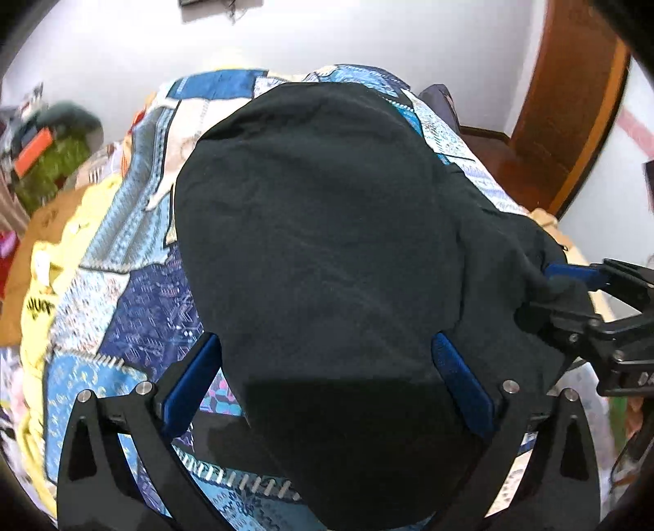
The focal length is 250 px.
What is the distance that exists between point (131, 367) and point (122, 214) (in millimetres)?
286

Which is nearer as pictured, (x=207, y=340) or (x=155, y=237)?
(x=207, y=340)

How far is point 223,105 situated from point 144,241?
0.989 feet

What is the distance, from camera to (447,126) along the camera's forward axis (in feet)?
1.419

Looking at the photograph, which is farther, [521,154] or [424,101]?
[521,154]

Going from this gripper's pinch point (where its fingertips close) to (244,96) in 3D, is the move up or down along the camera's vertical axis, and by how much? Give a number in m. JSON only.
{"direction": "up", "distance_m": 0.378}

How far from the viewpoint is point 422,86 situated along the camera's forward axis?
1191mm

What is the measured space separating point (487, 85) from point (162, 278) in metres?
2.047

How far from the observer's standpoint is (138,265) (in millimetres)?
266

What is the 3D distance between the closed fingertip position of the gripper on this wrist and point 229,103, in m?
0.483

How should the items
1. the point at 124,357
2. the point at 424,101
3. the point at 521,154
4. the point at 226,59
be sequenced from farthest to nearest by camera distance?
1. the point at 521,154
2. the point at 424,101
3. the point at 226,59
4. the point at 124,357

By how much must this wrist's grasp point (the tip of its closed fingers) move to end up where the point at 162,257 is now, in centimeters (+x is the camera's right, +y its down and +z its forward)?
(-20.9, -4.3, 13.7)

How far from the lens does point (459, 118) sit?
4.620ft

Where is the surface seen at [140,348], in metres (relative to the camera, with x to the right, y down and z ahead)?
(-0.187, 0.084, 0.189)

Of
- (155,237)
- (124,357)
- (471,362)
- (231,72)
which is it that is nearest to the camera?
(471,362)

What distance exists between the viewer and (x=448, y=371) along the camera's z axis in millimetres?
86

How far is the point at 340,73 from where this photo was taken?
44.5cm

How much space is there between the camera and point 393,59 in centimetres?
103.4

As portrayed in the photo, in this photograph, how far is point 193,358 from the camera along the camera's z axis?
79mm

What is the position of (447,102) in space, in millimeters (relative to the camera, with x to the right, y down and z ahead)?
(687, -932, 1115)

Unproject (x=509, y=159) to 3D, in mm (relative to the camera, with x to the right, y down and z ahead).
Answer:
(1322, -759, 1365)

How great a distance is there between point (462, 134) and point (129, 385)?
2040mm

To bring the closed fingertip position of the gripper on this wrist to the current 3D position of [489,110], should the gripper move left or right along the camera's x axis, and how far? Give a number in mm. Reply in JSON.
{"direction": "right", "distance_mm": 1223}

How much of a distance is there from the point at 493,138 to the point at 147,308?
90.18 inches

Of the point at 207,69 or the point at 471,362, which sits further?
the point at 207,69

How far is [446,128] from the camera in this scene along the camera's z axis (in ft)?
1.404

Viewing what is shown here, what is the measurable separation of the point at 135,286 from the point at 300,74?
1316 mm
